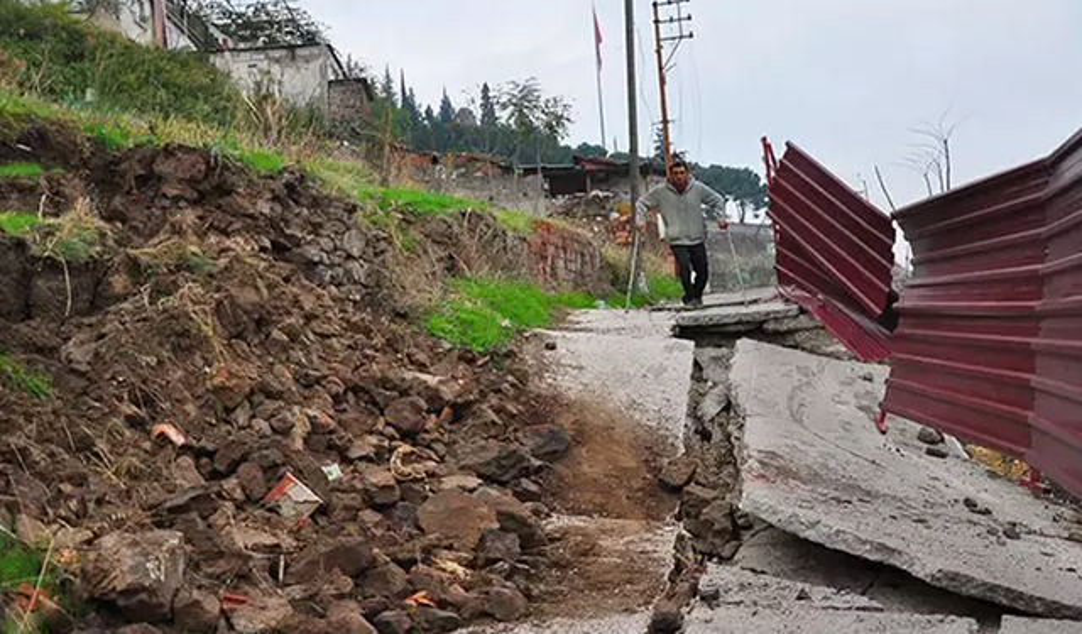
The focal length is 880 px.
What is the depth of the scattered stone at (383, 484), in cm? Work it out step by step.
Edges: (380, 466), (380, 507)
Real span: about 16.1 cm
Apparent span = 507 - 466 = 41 px
Distance = focal length * real span / apparent span = 880 * 16.1 / 41 = 345.6 cm
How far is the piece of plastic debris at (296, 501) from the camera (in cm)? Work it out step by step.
Edges: (274, 484), (310, 516)
Real span: about 17.2 cm
Apparent span = sqrt((310 - 274)^2 + (516 - 484)^2) = 48 px
Distance = focal length * real span / apparent span = 880 * 17.2 / 48 = 315.3 cm
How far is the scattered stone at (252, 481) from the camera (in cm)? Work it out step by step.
Edges: (243, 462), (261, 499)
Real span: about 14.9 cm
Apparent span = sqrt((261 - 243)^2 + (499 - 462)^2) = 41 px
Distance = focal length * real span / apparent span = 880 * 14.9 / 41 = 319.8 cm
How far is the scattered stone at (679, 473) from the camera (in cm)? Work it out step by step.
Edges: (687, 456), (669, 489)
Real span: about 18.5 cm
Apparent span = sqrt((687 - 669)^2 + (489 - 456)^2) = 38 px
Distance = focal length * real span / apparent span = 880 * 18.5 / 38 = 428.4 cm
